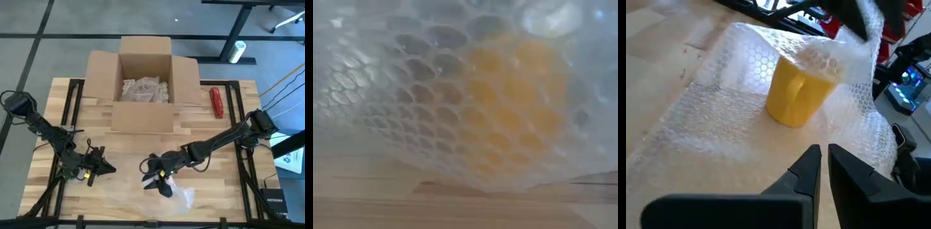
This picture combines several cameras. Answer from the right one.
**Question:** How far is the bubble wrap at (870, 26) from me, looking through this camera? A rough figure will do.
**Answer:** ~21 centimetres

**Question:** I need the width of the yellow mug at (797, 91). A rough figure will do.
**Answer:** ~7 centimetres

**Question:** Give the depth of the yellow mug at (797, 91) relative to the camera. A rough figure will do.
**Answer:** ~26 centimetres

